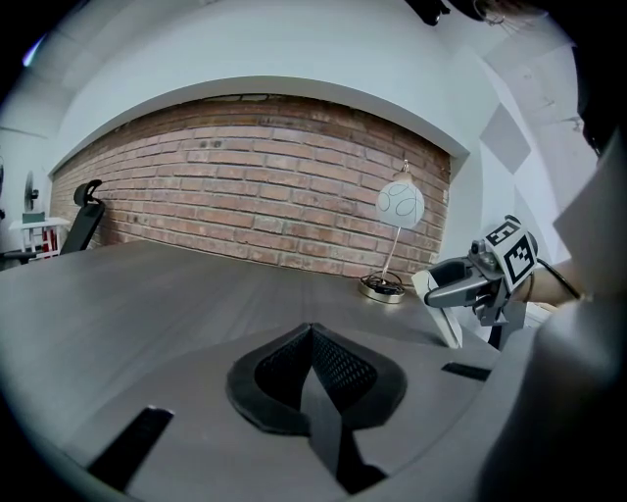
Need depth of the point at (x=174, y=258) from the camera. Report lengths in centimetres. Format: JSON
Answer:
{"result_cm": 40}
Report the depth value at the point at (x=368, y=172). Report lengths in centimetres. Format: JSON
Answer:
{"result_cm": 52}
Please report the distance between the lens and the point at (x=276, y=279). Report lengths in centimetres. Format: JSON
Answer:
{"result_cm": 42}
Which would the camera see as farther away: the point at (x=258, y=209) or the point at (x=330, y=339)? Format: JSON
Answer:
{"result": "point at (x=258, y=209)"}
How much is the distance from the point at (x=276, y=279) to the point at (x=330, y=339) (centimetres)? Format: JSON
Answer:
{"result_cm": 36}
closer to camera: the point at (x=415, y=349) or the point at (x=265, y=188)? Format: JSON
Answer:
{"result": "point at (x=415, y=349)"}
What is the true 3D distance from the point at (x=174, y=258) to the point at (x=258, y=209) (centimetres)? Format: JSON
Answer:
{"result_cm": 34}
